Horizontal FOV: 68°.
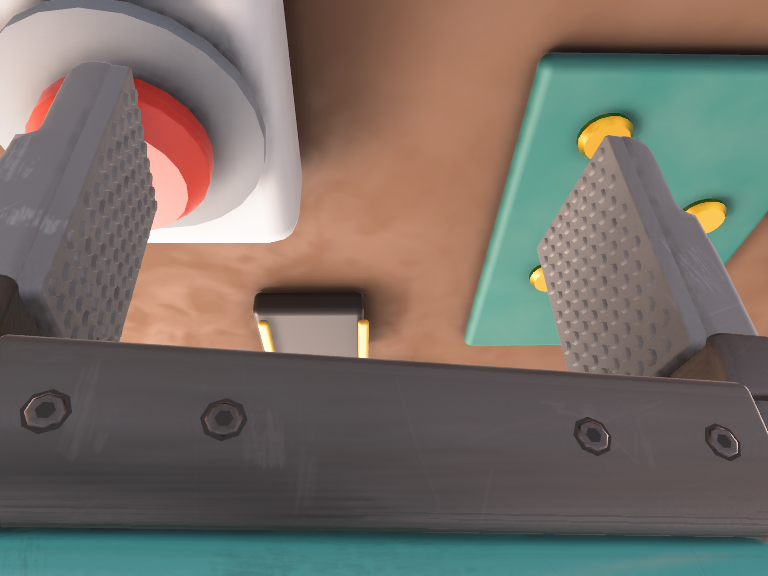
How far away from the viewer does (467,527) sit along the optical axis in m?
0.06

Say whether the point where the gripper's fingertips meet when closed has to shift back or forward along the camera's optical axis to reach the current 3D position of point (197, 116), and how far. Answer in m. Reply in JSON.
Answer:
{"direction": "forward", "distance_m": 0.037}

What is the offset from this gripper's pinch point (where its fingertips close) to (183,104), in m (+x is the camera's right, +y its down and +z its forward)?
(-0.053, -0.026, 0.033)

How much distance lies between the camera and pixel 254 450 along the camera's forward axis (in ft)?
0.20

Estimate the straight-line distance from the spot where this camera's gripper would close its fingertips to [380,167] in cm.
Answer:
12.9

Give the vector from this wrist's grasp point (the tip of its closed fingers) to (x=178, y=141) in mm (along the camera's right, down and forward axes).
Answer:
(-53, -14, 27)

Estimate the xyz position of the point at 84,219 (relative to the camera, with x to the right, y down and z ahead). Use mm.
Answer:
(-46, -10, 88)

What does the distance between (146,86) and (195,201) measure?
3.5 centimetres

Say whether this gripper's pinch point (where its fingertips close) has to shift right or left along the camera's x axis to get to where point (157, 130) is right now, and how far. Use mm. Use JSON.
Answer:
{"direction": "left", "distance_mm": 57}

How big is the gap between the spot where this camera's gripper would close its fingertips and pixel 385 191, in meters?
0.14

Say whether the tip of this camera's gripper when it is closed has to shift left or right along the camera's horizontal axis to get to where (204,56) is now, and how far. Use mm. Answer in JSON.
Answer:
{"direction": "left", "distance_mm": 45}

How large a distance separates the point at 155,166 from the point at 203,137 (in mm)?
17

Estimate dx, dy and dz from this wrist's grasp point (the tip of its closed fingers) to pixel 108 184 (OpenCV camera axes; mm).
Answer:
(-43, 9, -32)

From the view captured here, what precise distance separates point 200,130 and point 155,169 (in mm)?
17

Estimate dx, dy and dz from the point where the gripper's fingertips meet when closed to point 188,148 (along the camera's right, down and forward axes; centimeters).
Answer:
(-5.1, -1.3, 3.0)

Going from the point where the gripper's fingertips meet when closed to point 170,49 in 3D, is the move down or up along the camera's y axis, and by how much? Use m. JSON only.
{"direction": "up", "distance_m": 0.036}

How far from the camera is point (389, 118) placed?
23.4 cm

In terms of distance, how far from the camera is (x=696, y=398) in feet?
0.25

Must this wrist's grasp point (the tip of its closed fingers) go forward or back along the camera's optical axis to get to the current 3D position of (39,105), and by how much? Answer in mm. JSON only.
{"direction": "forward", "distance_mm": 21}

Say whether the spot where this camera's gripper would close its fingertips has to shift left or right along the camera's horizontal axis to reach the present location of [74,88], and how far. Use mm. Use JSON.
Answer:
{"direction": "left", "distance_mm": 50}
